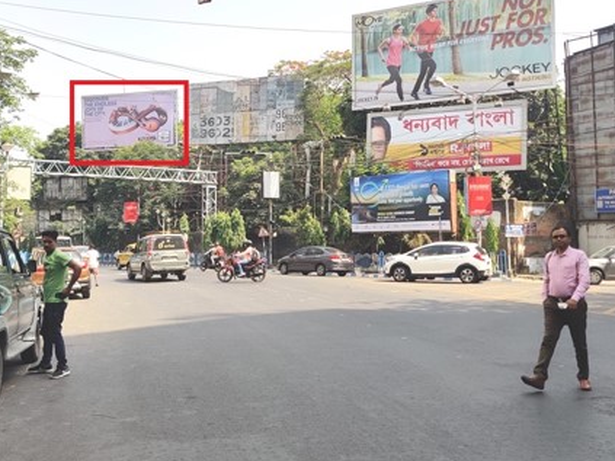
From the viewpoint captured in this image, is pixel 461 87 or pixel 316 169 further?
pixel 316 169

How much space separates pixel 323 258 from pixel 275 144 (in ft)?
81.7

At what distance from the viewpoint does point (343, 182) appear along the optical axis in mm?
48323

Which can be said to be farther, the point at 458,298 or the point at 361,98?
the point at 361,98

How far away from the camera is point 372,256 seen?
127 feet

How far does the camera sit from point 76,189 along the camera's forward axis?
75279mm

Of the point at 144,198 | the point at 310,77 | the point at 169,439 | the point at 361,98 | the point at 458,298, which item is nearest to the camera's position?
the point at 169,439

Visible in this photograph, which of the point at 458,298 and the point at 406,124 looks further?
the point at 406,124

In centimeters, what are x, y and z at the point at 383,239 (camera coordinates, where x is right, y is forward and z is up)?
(445, 4049, -50)

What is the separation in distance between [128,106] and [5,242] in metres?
35.5

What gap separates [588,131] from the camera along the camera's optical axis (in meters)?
36.1

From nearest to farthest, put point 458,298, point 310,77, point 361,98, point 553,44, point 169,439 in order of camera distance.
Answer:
1. point 169,439
2. point 458,298
3. point 553,44
4. point 361,98
5. point 310,77

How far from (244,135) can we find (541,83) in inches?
939

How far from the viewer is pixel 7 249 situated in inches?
314

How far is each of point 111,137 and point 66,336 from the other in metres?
32.6

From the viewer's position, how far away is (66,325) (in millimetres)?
13335

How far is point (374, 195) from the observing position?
38695 mm

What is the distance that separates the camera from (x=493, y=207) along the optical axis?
3820cm

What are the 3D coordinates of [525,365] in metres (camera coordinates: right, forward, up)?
(2.63, 8.44, -1.63)

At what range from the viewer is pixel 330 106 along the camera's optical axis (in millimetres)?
50687

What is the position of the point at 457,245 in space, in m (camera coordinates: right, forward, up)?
(5.78, 26.64, -0.55)

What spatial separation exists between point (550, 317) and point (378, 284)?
59.9 ft

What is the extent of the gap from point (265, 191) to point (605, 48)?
21.6 m
